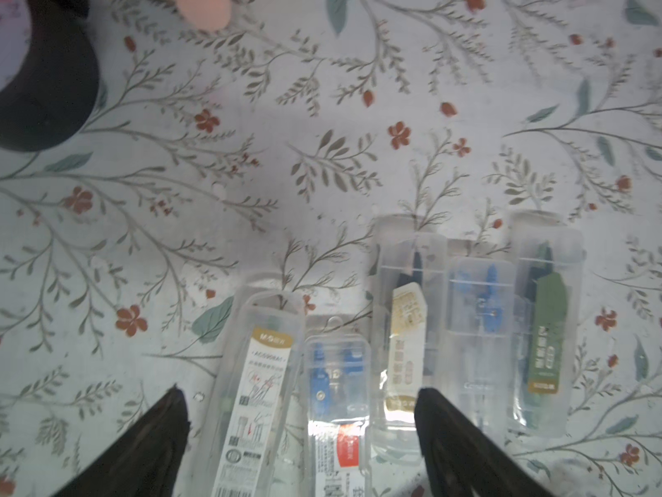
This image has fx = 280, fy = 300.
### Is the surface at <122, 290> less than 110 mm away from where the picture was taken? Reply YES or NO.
NO

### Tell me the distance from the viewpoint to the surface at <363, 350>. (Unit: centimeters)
About 17.3 cm

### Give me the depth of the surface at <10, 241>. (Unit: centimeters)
About 15.3 cm

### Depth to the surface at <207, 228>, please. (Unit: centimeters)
About 17.0 cm

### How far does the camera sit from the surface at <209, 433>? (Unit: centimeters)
About 16.3 cm

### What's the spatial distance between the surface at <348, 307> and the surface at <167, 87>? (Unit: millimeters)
About 173 mm

